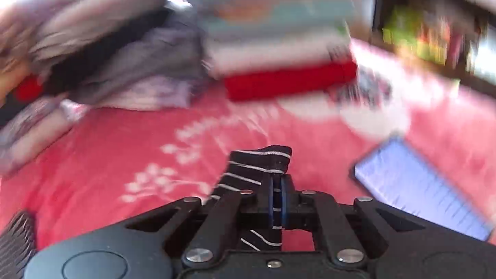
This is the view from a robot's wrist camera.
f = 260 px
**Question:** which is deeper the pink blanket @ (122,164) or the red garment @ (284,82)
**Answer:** Probably the red garment.

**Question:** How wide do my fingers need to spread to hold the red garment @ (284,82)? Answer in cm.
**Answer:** Just about 3.3 centimetres.

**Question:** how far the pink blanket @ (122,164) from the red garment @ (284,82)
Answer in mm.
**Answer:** About 221 millimetres, straight-line.

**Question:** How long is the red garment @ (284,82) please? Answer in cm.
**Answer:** Looks like 17.5 centimetres.

